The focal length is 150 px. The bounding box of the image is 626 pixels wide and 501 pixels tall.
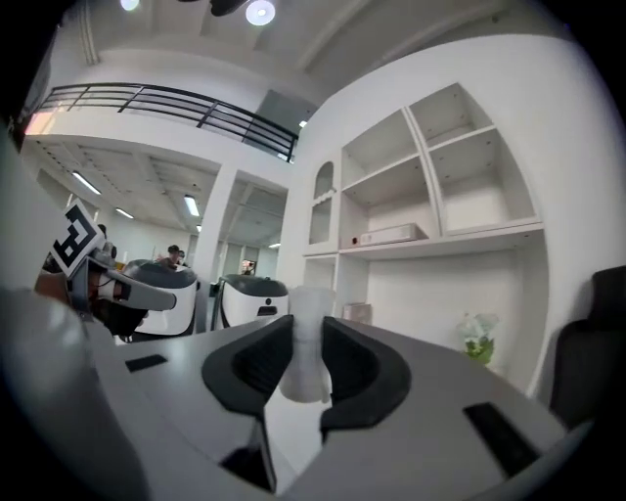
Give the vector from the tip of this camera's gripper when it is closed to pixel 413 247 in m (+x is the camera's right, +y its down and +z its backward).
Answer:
(0.334, -0.053, -0.314)

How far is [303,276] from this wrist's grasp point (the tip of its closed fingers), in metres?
0.777

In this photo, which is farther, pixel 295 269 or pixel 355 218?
pixel 295 269

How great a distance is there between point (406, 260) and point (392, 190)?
0.354m

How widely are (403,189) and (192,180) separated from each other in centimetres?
340.3

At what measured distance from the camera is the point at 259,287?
1.079 meters

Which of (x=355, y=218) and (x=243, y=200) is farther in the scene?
(x=243, y=200)

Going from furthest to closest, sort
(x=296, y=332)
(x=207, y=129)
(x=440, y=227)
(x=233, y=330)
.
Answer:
1. (x=207, y=129)
2. (x=440, y=227)
3. (x=296, y=332)
4. (x=233, y=330)

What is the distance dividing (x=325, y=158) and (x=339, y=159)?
0.185m

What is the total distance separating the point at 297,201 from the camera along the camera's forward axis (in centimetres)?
177.4

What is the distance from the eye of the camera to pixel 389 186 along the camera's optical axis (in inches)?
24.87

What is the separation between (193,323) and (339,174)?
1380 mm

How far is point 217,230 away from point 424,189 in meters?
1.922

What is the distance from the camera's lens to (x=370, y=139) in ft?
2.299

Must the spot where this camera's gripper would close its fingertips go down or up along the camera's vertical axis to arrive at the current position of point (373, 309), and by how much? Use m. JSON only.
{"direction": "down", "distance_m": 0.285}

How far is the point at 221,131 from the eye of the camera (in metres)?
1.782

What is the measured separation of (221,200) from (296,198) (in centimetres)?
94.2

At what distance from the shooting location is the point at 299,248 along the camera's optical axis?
1.487 metres

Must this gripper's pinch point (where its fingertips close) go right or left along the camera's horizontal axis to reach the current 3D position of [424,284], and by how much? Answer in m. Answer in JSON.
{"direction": "right", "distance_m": 0.505}

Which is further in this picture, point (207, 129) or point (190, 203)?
point (190, 203)

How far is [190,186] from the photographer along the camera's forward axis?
8.121 feet

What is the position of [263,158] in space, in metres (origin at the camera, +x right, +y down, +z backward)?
(-0.706, -1.316, -1.938)

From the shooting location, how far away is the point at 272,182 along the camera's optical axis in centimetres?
203.2

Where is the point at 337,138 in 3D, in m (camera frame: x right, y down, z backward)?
(0.272, -1.117, -1.309)

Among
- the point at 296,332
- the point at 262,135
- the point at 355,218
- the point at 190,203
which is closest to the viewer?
the point at 296,332

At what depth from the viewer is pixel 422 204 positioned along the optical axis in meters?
0.603

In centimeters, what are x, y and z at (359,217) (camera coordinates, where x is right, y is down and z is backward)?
(26.9, -16.5, -80.0)
